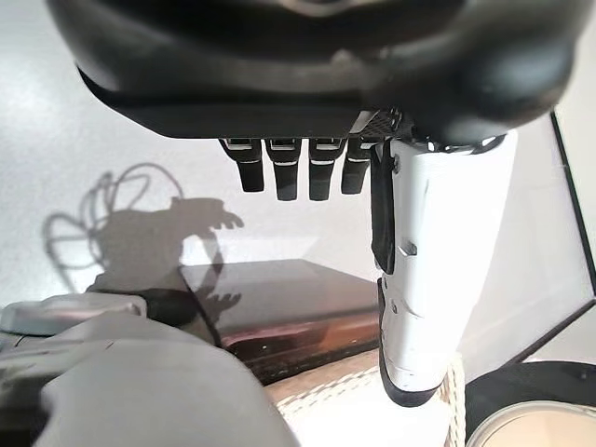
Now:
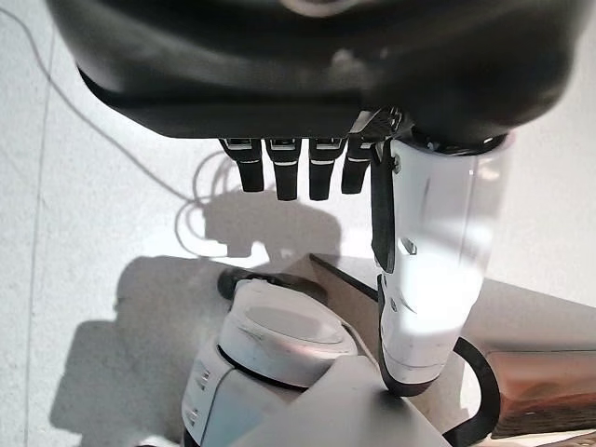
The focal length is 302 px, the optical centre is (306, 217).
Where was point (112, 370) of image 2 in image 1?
out of view
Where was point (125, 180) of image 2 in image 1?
out of view
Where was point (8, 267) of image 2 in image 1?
out of view
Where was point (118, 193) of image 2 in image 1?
out of view
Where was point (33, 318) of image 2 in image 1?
out of view
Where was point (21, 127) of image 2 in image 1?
out of view
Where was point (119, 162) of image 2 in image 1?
out of view
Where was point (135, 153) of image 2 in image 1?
out of view
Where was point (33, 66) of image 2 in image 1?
out of view
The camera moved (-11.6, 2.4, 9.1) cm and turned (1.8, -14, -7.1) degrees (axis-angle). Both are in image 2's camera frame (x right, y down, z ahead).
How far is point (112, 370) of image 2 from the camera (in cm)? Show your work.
Same point in image 1: out of view, so can't triangulate
Depth by eye ≈ 43.1 cm
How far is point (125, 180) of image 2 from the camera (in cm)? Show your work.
Same point in image 1: out of view, so can't triangulate
Depth by eye ≈ 45.0 cm
